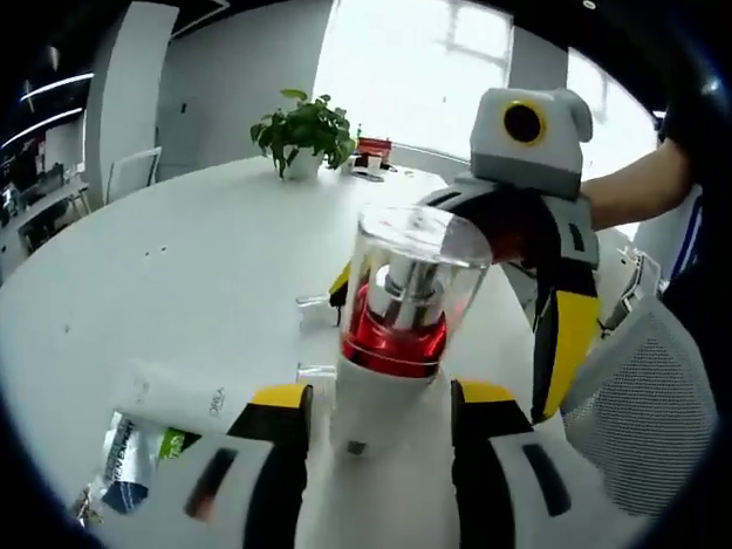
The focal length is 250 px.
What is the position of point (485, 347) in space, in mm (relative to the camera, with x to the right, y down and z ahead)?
(140, 86, 257)

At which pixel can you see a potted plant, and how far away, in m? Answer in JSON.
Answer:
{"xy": [302, 131], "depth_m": 0.660}

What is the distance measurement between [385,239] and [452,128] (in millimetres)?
2375

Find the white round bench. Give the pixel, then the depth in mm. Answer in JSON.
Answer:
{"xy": [168, 272], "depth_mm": 271}

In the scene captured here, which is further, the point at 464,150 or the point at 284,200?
the point at 464,150

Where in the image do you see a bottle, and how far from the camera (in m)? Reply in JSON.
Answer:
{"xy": [395, 318], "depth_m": 0.071}

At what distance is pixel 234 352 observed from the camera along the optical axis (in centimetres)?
20.0

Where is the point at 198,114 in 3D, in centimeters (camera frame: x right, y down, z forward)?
(-195.8, -184.3, 190.5)

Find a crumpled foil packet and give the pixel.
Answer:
[122,465]

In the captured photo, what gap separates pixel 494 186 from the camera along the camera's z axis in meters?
0.134

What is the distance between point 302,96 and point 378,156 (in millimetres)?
721

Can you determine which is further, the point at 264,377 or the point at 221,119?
the point at 221,119

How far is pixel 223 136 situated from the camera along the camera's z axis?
2.067 meters

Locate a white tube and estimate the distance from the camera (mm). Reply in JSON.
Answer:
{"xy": [179, 400], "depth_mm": 140}

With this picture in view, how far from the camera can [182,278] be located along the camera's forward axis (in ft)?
0.882

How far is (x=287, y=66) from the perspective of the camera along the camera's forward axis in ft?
5.497

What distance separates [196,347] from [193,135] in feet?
10.300

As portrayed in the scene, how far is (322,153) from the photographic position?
0.790m

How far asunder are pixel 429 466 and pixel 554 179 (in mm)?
212

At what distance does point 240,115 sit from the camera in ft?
6.387

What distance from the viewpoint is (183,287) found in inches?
10.05

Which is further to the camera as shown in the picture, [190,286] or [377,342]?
[190,286]
